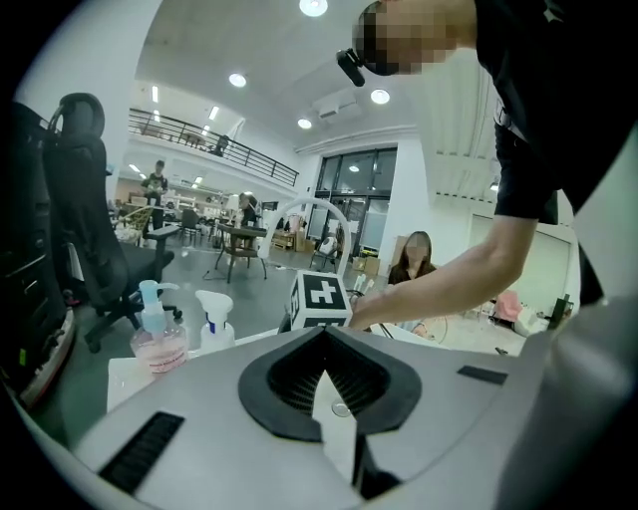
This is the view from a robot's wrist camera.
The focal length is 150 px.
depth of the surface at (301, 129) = 528 centimeters
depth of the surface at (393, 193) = 423 centimeters
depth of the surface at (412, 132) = 362 centimeters
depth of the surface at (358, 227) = 529 centimeters
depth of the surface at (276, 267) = 277 centimeters
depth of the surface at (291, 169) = 645 centimeters
